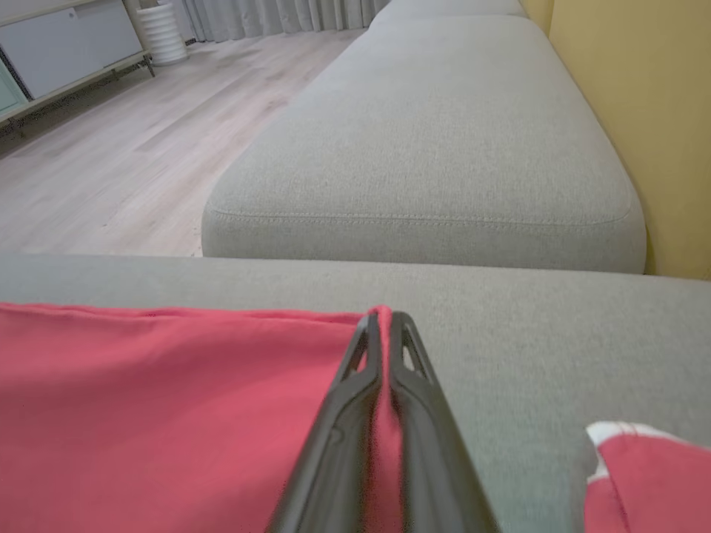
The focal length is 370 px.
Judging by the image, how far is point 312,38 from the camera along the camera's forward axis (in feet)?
9.519

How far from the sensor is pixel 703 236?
324 millimetres

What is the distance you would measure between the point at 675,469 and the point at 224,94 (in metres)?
2.310

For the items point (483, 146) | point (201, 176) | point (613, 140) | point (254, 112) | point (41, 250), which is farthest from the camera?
point (254, 112)

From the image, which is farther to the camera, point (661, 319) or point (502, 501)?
point (661, 319)

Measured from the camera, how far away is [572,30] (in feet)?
2.633

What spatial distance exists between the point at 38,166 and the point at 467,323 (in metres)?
2.038

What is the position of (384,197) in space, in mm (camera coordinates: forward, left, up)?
(419, -33, 78)

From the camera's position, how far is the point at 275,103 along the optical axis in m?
1.837

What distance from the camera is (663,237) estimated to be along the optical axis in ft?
1.210

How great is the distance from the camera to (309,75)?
2129 mm

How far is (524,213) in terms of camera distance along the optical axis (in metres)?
0.374

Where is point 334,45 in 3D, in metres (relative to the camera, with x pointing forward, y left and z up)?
(2.630, 0.140, 1.514)

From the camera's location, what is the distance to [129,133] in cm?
176.9

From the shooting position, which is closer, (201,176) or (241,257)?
(241,257)

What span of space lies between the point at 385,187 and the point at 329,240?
0.289 ft

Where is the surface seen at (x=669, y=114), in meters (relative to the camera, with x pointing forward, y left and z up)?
(0.381, -0.343, 0.168)

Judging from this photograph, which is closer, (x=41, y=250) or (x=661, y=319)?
(x=661, y=319)

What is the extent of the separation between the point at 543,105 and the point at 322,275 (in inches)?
17.63

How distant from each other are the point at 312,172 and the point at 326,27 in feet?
10.427

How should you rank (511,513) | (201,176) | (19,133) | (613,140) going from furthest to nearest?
(19,133)
(201,176)
(613,140)
(511,513)

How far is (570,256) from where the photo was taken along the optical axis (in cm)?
36.6

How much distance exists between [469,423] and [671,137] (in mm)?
407
